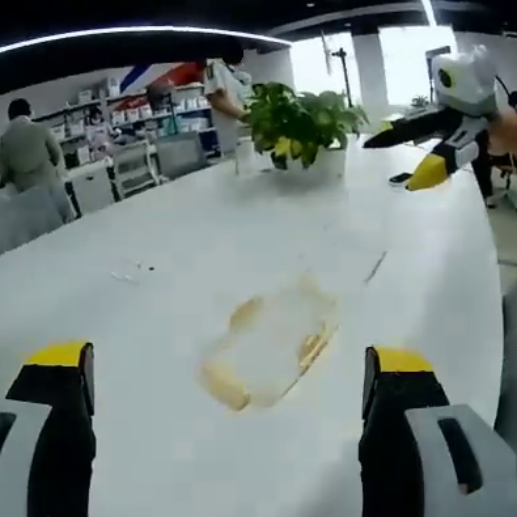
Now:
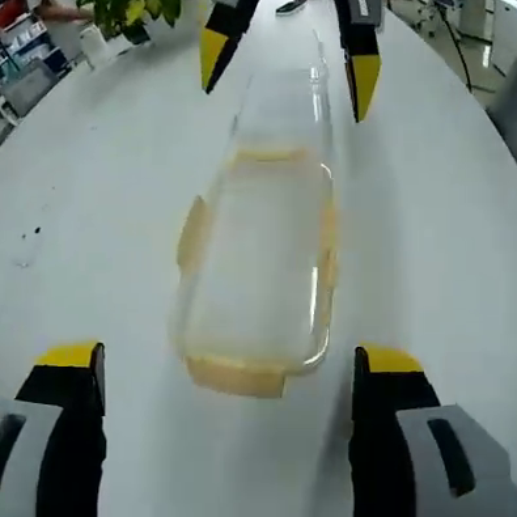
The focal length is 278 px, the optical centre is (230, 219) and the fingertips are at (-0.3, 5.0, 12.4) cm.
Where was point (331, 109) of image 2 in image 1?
[374, 276]
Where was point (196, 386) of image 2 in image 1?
[208, 396]
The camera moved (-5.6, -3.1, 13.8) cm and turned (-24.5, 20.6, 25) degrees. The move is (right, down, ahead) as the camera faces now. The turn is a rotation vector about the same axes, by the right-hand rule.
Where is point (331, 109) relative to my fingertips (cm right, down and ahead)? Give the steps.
Same point in image 1: (374, 276)
Lens distortion: too large to triangulate
Estimated depth ≈ 28.5 cm
Right of the camera ≈ 11.6 cm
Down from the camera ≈ -12.6 cm
From the fingertips = (right, down, depth) − fingertips = (11.6, -12.6, 28.5) − (-0.3, 5.0, 12.4) = (11.9, -17.6, 16.1) cm
If I closed now, would that point be between the fingertips? no
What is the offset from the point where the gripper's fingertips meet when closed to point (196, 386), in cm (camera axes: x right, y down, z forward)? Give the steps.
Same point in image 1: (208, 396)
Lens distortion: too large to triangulate
Estimated depth ≈ 16.1 cm
Right of the camera ≈ -2.3 cm
Down from the camera ≈ 11.3 cm
From the fingertips = (right, down, depth) − fingertips = (-2.3, 11.3, 16.1) − (-0.3, 5.0, 12.4) = (-2.0, 6.3, 3.7) cm
If I closed now, would that point be between the fingertips? no
